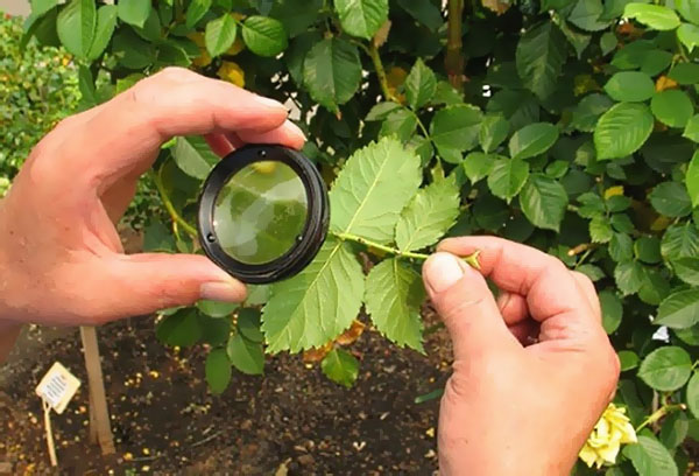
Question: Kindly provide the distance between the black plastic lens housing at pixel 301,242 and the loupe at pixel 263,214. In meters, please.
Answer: 0.047m

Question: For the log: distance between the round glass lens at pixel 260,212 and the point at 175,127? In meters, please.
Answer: 0.057m

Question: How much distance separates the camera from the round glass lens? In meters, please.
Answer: 0.555m

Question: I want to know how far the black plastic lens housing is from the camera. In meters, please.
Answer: 0.513m

